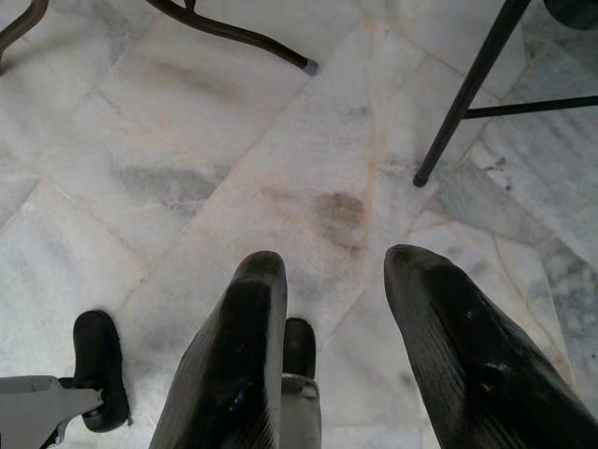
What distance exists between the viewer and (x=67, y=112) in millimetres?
717

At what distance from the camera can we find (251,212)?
67.4 cm

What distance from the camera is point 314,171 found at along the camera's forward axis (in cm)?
68.4

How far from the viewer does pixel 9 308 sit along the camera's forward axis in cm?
66.3

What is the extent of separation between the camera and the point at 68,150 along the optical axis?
70.4 centimetres

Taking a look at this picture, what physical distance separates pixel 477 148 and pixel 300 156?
32.5cm

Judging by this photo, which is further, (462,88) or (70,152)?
(70,152)

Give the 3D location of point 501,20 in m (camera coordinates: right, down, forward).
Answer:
(0.204, -0.205, 0.380)

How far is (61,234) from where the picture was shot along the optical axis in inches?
26.73

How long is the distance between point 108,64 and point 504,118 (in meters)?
0.761

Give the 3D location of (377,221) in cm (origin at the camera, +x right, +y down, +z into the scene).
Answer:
(13.9, -0.1, 66.7)

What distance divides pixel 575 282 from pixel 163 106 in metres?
0.804

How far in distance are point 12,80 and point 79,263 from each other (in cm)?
39.3

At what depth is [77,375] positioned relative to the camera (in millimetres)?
601

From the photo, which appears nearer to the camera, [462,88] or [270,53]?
[462,88]

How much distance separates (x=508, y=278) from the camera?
65.2 cm

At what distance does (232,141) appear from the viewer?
0.696m

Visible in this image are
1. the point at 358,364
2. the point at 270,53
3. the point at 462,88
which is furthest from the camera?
the point at 270,53

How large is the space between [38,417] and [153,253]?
11.35 inches

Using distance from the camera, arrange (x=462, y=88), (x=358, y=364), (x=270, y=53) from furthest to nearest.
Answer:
(x=270, y=53)
(x=358, y=364)
(x=462, y=88)

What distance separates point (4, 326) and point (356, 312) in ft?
2.019

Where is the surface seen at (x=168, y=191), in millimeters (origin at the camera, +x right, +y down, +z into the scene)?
(-238, -56, 684)

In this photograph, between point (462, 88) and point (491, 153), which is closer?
point (462, 88)
